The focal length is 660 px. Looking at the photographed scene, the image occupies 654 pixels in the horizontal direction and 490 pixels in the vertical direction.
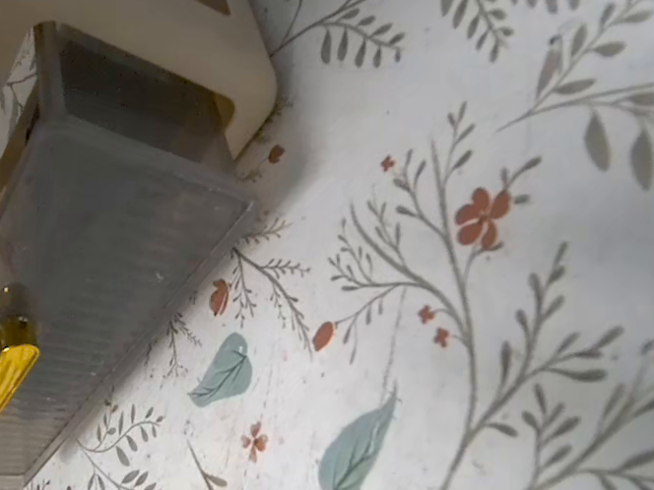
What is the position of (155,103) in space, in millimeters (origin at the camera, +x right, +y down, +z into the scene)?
(-48, -36, 179)

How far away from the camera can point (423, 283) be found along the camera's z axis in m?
0.159

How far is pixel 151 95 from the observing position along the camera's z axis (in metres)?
0.180

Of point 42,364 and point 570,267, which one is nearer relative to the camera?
point 570,267

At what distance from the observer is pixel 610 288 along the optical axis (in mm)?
130

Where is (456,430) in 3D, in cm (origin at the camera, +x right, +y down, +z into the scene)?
(2.6, 3.7, 14.4)

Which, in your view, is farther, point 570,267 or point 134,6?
point 134,6

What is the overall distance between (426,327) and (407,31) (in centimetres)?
7.4

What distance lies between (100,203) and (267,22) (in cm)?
9.3

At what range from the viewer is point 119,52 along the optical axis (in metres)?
0.181

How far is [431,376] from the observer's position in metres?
0.151

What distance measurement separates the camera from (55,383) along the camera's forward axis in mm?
226

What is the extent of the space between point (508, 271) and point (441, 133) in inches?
1.50

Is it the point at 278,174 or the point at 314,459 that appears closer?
the point at 314,459

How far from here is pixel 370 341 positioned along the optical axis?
16.7cm

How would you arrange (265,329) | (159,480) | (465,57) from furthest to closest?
1. (159,480)
2. (265,329)
3. (465,57)

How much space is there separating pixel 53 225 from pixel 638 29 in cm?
14.0

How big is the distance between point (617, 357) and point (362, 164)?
8.1 cm

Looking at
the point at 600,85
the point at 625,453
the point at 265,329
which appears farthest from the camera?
the point at 265,329

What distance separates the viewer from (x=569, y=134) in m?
0.143

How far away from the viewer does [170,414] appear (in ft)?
0.736

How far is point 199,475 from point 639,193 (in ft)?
0.471

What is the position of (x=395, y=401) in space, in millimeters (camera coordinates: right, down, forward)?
(15, 34, 157)
